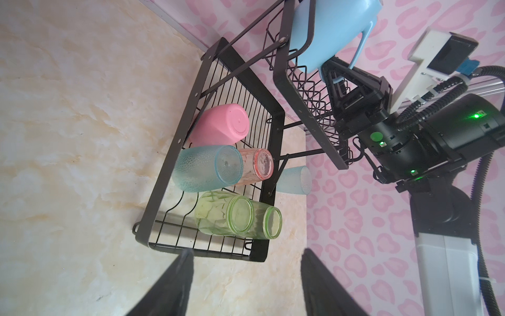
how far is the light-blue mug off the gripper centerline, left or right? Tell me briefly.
Close to 5 in to the right.
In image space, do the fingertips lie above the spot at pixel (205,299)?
Yes.
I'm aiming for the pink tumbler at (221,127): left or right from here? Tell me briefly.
left
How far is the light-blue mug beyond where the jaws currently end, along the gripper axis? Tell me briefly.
Close to 8 in.
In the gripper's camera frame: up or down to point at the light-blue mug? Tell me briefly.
Up, in the image.
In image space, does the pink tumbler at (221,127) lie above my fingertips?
Yes.
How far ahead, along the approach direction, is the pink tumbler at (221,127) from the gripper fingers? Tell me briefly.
About 9 in along the axis.
